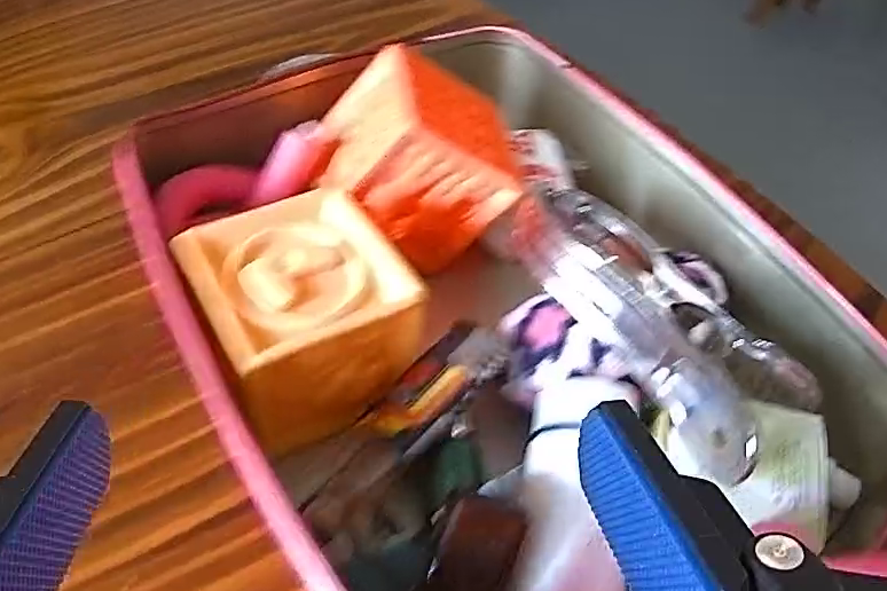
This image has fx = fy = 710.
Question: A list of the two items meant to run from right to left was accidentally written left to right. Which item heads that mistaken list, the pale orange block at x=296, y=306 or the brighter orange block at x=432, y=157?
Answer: The pale orange block

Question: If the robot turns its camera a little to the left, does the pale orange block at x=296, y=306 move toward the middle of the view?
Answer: Yes

